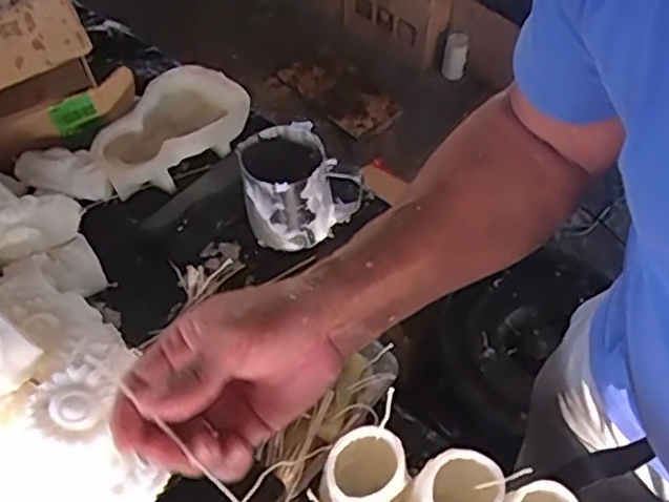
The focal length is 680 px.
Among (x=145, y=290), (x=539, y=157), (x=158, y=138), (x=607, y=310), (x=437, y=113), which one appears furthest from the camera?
(x=437, y=113)

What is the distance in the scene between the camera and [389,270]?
43.0 centimetres

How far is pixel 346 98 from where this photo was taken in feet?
6.257

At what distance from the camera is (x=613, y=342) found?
555mm

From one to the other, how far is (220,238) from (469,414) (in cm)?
55.1

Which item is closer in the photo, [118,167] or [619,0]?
[619,0]

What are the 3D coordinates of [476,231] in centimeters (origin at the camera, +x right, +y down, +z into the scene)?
(9.5, -1.3, 45.6)

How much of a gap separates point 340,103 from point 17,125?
123.0 cm

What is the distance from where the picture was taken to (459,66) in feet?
6.134

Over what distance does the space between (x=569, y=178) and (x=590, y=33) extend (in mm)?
179

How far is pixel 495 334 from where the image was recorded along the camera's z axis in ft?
3.699

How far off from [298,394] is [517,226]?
190 mm

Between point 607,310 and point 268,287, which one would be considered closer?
point 268,287

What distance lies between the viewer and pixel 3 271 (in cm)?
66.1

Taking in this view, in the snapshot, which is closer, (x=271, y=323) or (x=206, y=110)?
(x=271, y=323)

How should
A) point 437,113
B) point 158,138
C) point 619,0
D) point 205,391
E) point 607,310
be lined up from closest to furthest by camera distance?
point 619,0
point 205,391
point 607,310
point 158,138
point 437,113

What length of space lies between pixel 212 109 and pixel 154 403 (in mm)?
518

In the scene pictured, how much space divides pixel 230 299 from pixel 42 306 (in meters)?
0.264

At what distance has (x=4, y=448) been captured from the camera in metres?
0.529

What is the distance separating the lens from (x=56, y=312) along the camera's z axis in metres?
0.579

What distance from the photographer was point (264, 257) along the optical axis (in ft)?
2.373

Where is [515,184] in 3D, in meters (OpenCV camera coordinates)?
(0.123, -0.045, 0.464)

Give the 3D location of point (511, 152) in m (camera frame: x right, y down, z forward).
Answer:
(0.121, -0.067, 0.466)
